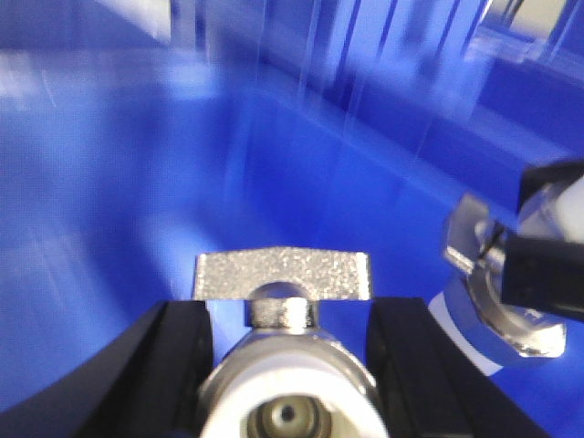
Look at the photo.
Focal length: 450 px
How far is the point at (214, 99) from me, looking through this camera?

Close to 410 mm.

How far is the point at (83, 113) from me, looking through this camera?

Close to 346 mm.

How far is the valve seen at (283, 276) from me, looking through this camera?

Close to 100 mm.

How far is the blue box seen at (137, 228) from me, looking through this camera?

Close to 433 mm.

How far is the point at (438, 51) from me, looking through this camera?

Close to 653 mm.

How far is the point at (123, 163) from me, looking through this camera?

Close to 394 mm.

